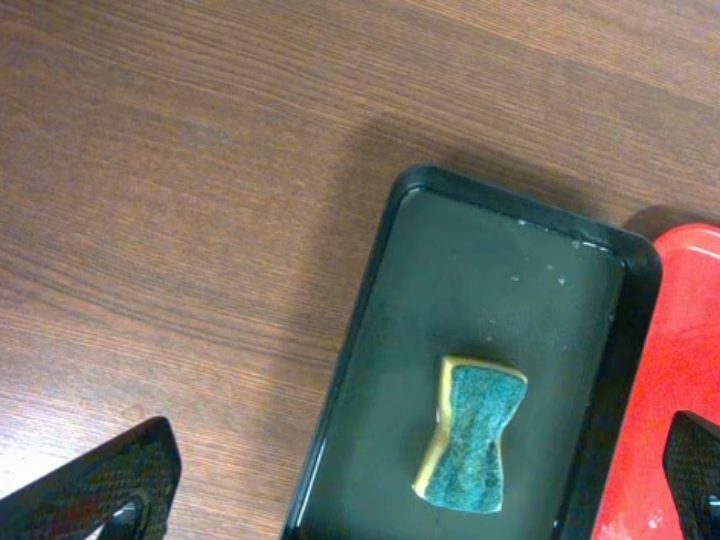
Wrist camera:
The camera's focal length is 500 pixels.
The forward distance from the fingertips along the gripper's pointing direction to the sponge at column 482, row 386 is 7.1 in.
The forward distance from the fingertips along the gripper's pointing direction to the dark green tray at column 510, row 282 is 9.4 in.
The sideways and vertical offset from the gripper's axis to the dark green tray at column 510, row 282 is 2.4 in right and 3.7 in down.
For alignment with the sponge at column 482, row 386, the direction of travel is right.
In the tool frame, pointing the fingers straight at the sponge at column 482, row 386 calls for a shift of 1.4 in right and 5.4 in down.
